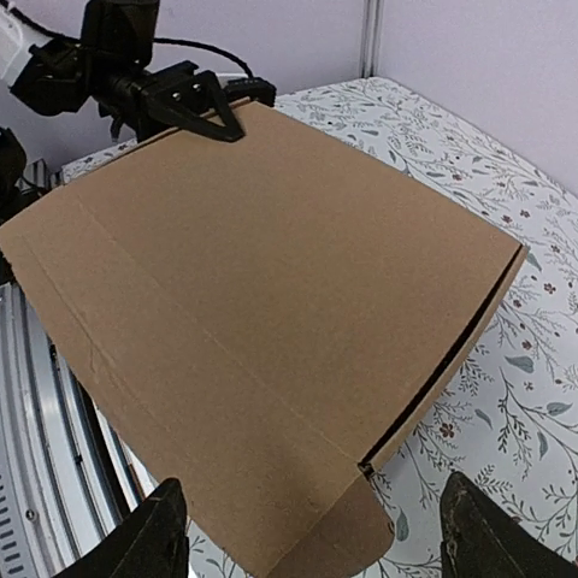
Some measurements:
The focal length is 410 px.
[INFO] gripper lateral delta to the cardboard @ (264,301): left: 0.021 metres
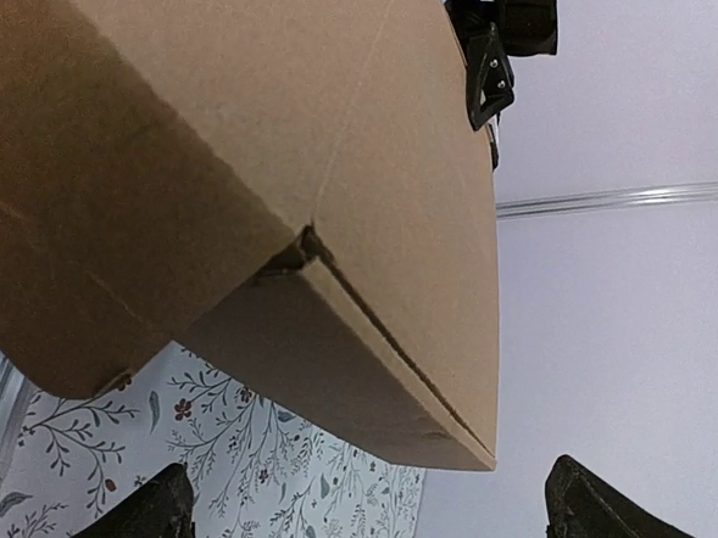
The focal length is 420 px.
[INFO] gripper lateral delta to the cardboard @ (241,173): left: 0.018 metres
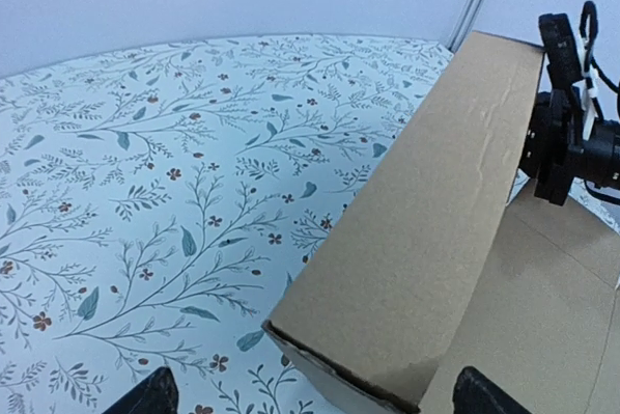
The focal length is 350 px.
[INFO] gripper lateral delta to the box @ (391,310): right: 0.025 metres
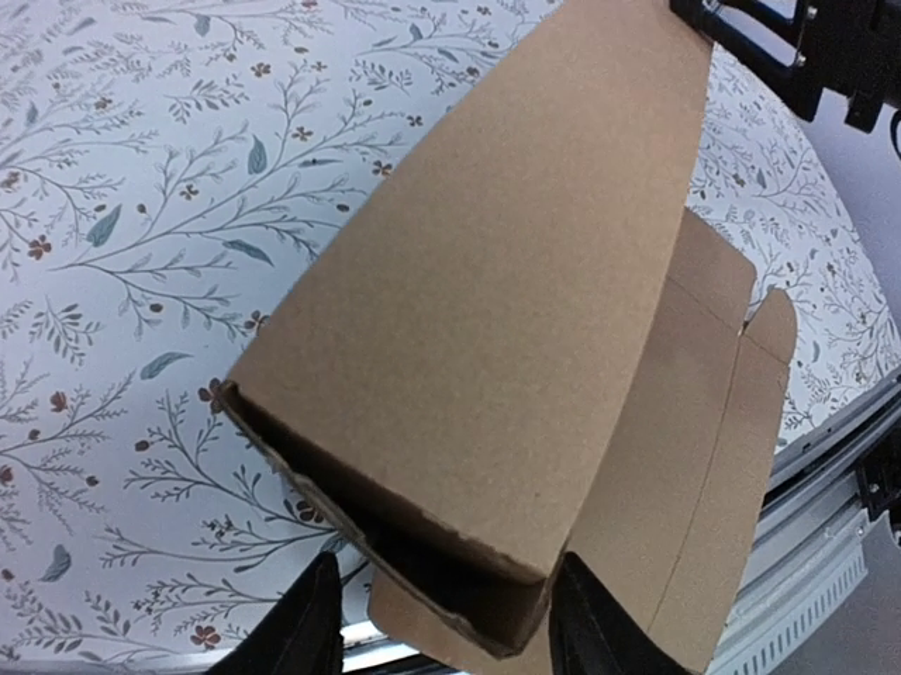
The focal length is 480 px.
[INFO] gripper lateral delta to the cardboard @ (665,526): right: 0.135 metres
